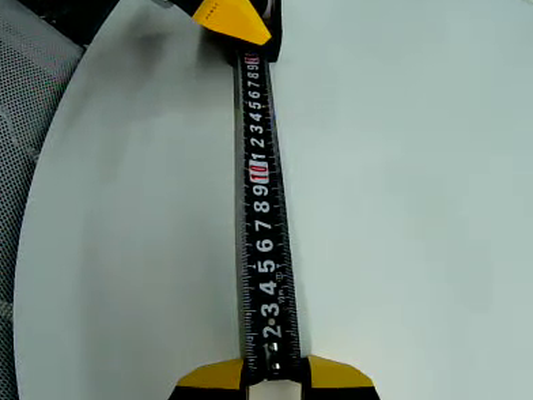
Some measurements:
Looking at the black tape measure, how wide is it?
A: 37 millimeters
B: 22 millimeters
B
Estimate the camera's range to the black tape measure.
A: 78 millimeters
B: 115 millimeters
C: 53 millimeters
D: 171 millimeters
B
